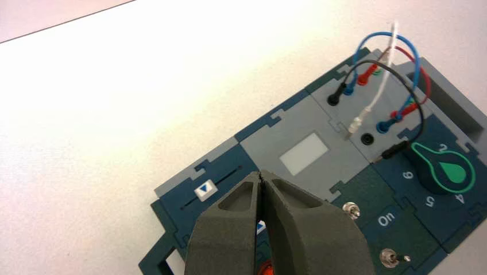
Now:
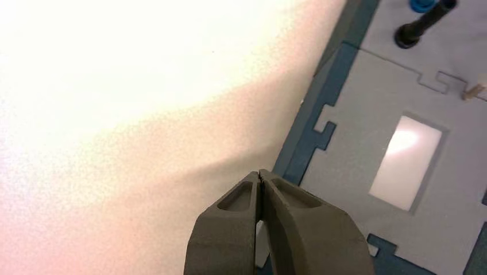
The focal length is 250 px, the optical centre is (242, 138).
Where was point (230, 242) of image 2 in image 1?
on the gripper
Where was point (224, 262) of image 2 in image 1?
on the gripper
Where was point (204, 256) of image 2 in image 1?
on the gripper
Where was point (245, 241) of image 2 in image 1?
on the gripper
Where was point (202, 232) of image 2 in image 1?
on the gripper
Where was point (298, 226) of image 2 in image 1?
on the gripper
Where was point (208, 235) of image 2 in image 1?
on the gripper
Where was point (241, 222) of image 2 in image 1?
on the gripper
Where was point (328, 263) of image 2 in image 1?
on the gripper
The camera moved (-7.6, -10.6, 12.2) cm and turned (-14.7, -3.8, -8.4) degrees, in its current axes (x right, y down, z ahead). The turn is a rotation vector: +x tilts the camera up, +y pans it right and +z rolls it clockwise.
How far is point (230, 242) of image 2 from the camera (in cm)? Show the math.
Match in image 1: it moves with the camera, so can't triangulate
Depth by eye ≈ 7.1 cm
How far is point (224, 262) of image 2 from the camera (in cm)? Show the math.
Match in image 1: it moves with the camera, so can't triangulate
Depth by eye ≈ 6.9 cm
